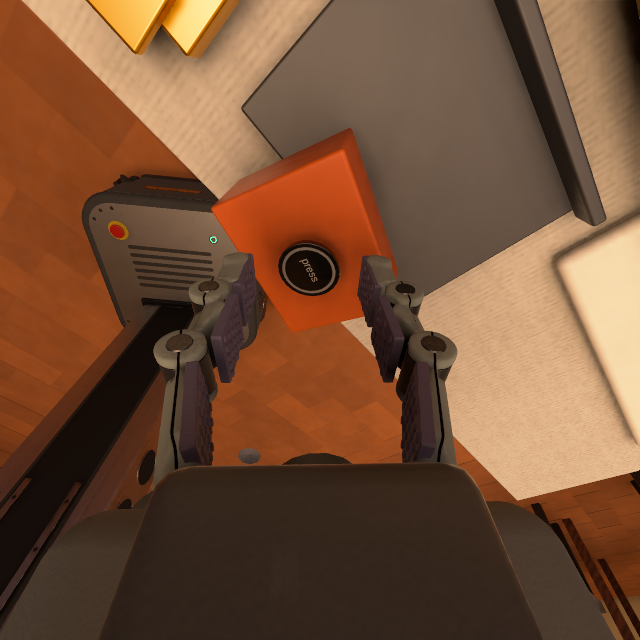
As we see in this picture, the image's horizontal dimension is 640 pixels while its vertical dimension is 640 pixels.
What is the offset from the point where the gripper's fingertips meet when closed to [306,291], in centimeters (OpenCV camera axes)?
(-0.3, -0.5, 4.9)

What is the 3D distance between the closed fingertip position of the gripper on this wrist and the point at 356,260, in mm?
53

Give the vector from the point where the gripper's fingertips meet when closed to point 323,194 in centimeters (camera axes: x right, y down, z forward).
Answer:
(0.7, -5.1, 1.8)

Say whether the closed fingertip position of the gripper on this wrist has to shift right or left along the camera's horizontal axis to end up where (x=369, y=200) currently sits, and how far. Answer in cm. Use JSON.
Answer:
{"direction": "right", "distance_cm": 3.4}

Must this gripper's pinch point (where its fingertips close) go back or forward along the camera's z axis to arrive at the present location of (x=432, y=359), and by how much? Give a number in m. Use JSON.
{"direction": "back", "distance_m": 0.047}

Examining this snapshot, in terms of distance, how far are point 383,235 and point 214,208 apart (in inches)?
4.06

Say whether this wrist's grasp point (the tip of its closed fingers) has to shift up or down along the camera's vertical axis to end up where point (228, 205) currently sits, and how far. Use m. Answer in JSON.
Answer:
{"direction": "up", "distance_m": 0.050}

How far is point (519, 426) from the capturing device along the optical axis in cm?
35.7

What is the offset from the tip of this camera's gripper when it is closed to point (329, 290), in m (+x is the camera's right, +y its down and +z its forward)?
(0.011, -0.006, 0.046)

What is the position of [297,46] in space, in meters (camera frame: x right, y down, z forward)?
(-0.012, -0.142, 0.162)

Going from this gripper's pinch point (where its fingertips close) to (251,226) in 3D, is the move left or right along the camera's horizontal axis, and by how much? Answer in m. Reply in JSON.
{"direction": "left", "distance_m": 0.033}

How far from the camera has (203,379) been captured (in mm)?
89

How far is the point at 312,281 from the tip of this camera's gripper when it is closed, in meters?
0.044

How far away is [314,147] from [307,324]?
11.0 centimetres

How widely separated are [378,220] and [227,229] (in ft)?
0.300

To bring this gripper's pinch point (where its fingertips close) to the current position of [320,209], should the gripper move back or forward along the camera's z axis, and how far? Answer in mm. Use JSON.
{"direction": "forward", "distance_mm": 23}

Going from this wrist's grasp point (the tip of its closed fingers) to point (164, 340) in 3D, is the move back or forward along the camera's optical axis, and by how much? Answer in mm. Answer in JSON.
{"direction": "back", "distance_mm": 45}

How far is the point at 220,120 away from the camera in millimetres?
190

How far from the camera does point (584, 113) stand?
0.179 meters

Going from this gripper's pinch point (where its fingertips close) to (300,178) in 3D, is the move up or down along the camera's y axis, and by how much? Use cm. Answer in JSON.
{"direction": "up", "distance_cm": 5.8}
